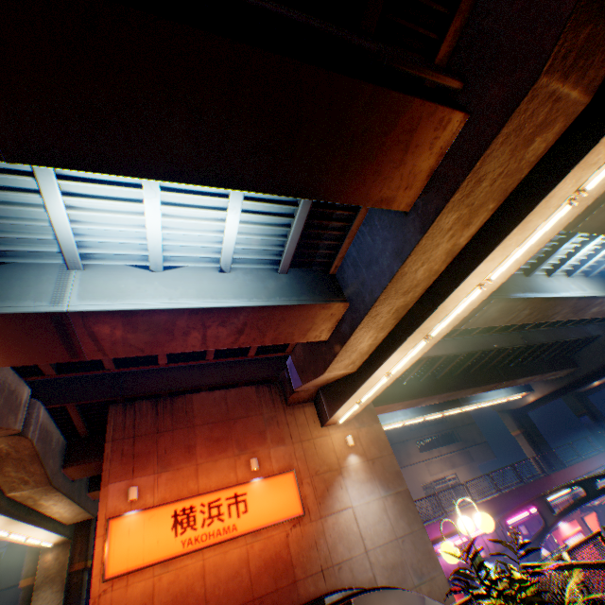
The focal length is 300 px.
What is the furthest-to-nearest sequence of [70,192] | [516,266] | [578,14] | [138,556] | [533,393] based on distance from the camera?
[533,393] > [138,556] > [516,266] > [70,192] > [578,14]

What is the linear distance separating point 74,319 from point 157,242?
2.52 m

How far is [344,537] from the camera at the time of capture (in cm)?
1195

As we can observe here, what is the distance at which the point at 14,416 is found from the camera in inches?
373

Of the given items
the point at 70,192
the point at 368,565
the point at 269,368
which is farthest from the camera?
the point at 269,368

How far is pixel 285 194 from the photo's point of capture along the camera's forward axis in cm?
581

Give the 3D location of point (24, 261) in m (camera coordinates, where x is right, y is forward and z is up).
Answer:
(-6.43, 6.99, 0.95)

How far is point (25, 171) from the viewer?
5.73 meters

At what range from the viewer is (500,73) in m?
4.98

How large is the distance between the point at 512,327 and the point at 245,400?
17807 millimetres

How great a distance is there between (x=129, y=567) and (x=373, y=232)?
41.7 feet

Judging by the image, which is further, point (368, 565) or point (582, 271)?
point (582, 271)

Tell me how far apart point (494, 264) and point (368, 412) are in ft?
36.2

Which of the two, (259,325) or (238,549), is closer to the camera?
(259,325)

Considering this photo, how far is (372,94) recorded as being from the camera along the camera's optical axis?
484 cm

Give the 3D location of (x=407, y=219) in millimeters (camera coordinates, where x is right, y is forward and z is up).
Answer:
(2434, 6984, 1910)

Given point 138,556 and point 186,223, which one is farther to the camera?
point 138,556

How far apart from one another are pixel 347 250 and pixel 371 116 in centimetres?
451

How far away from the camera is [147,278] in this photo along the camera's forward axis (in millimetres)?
7750

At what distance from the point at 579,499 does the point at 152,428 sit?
1956 cm

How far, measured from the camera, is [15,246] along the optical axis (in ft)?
22.1

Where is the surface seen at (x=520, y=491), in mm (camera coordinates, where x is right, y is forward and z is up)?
(14598, 20266, -12634)

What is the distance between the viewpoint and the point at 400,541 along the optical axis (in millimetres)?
12445
